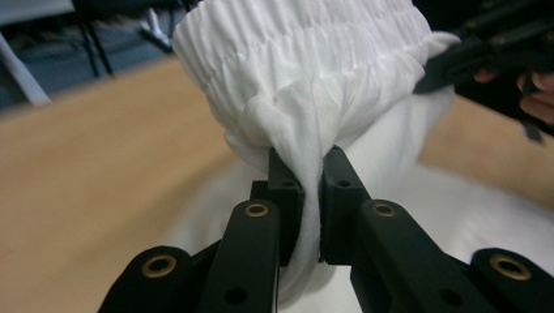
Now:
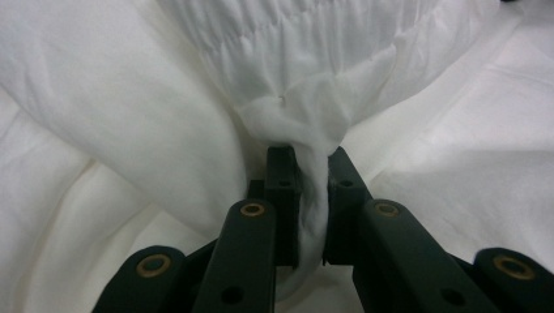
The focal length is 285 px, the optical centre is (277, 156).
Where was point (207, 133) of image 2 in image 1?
[173, 225]
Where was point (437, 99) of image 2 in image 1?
hidden
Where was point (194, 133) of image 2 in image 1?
[167, 224]
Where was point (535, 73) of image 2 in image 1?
hidden
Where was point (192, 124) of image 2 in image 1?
[167, 220]
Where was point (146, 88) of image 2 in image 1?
[148, 202]
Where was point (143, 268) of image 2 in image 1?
on the gripper
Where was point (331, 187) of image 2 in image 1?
on the gripper
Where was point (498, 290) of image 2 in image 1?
on the gripper
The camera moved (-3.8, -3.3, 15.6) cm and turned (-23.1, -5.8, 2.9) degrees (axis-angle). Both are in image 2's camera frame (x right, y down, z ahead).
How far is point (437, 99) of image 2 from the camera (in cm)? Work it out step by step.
In image 1: hidden, so can't triangulate
Depth ≈ 14.6 cm
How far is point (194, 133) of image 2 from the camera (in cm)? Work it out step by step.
In image 1: (167, 224)
Lens distortion: small
With the camera's turn undone = (167, 224) rotated by (23.1, 5.8, -2.9) degrees = (201, 112)
Parallax in y = 112 - 133 = -21 px
Pixels from centre = 112 - 156 = -44 px
Depth = (focal length · move down - pixels from centre · move ahead) / parallax = (285 · (-3.3) - (-44) · 15.6) / (-21) = (-940.5 - (-686.4)) / (-21) = -254.1 / (-21) = 12.1 cm
